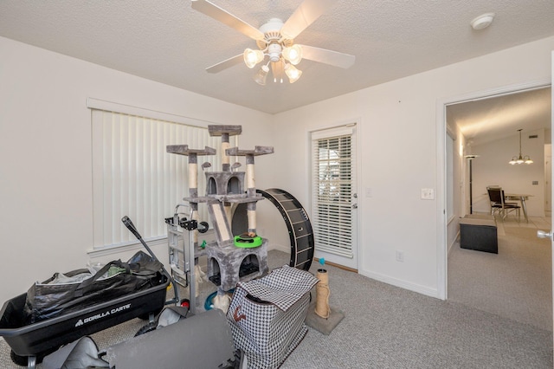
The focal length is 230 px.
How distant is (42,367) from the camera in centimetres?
130

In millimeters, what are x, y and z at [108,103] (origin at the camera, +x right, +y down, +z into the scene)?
(-1774, -853, 2389)

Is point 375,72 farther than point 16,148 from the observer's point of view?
Yes

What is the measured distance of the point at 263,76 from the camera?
174cm

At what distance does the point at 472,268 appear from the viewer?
10.6 ft

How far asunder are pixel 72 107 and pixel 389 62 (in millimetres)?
3167

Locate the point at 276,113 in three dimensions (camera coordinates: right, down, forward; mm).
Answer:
(-8, -1290, 4145)

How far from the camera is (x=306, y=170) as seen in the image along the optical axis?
3.71 m

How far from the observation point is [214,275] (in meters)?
2.22

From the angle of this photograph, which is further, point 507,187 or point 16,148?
point 507,187

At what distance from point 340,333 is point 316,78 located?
8.53ft

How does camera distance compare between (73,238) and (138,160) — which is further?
(138,160)

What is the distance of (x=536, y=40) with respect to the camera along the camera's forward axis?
76.4 inches

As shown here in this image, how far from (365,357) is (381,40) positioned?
251cm

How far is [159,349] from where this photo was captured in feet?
3.81

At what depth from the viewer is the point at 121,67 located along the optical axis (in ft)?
7.86

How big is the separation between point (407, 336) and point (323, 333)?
68cm

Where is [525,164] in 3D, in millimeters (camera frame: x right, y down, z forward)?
(7976, -652, 7266)

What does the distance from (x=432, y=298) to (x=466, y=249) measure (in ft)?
7.74

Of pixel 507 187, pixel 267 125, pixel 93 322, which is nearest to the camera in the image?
pixel 93 322

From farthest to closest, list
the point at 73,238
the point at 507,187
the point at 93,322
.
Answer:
the point at 507,187 → the point at 73,238 → the point at 93,322

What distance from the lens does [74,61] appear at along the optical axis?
2207mm

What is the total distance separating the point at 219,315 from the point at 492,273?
3.68m
